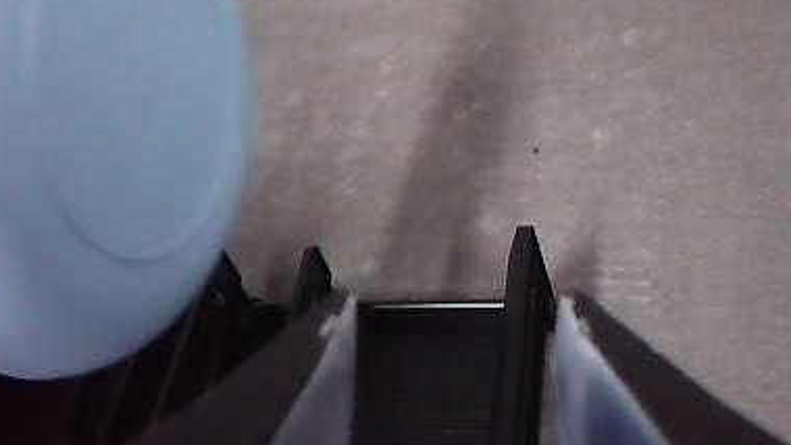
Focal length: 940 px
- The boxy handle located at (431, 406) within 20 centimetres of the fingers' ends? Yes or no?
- no
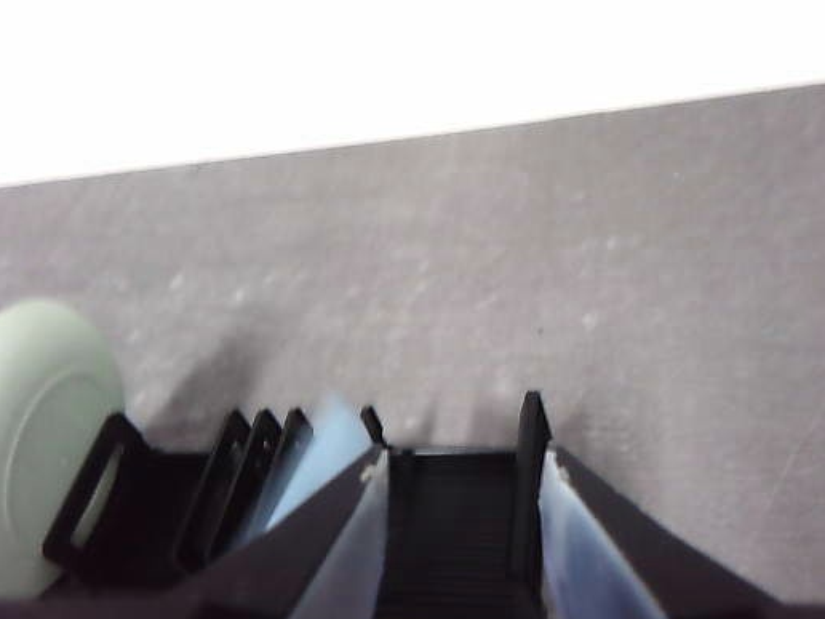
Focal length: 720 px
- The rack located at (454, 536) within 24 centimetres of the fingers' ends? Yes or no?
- no
